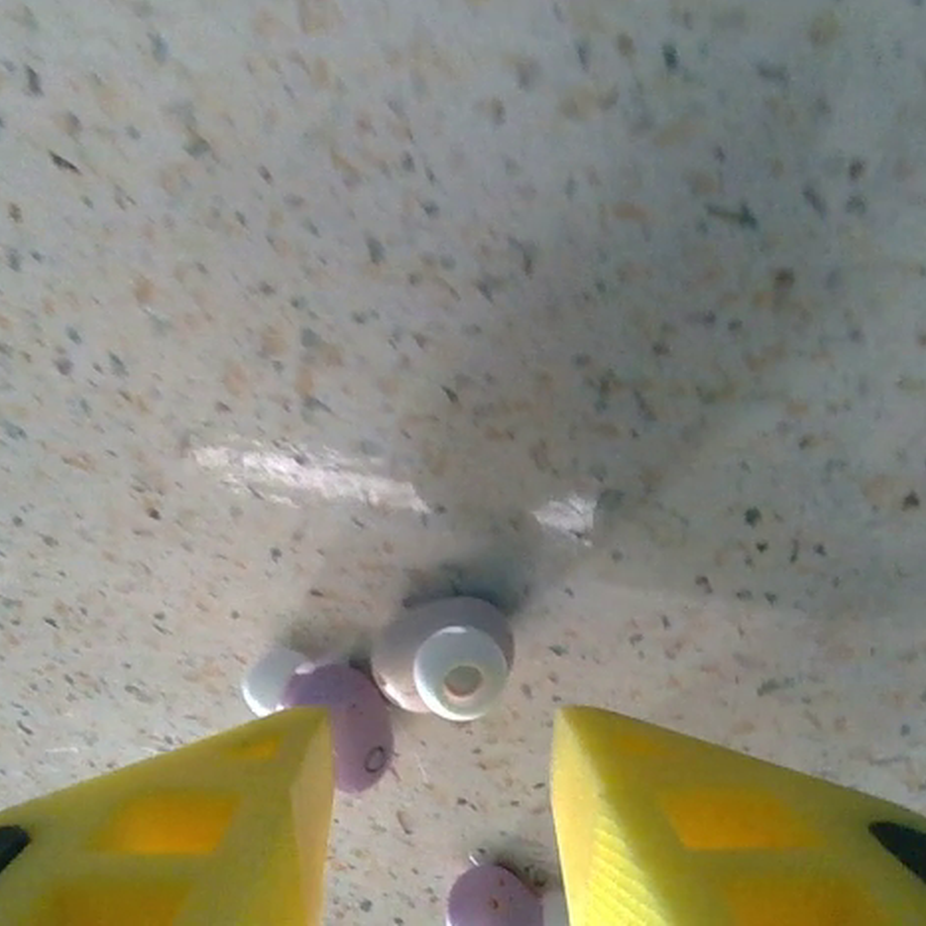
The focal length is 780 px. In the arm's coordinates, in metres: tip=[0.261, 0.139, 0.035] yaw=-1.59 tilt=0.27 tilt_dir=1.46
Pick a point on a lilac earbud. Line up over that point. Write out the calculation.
Lilac earbud: at (340, 689)
Where the gripper would land: (473, 655)
Error right in the image ≈ -0.023 m
Error up in the image ≈ -0.013 m
Image right, in the arm's axes = (cos(yaw), sin(yaw)) = (cos(-1.59), sin(-1.59)) = (-0.019, -1.000)
Image up, in the arm's axes = (-sin(yaw), cos(yaw)) = (1.000, -0.019)
Move = error right × image right + error up × image up = -0.023 × (-0.019, -1.000) + (-0.013) × (1.000, -0.019) = (-0.013, 0.023) m
New position = tip + move = (0.261, 0.139) + (-0.013, 0.023) = (0.248, 0.162) m
Length of the move = √((-0.013)² + 0.023²) = 0.026 m
Lined up already (within 0.02 m)? 0.026 ≥ 0.02, so no
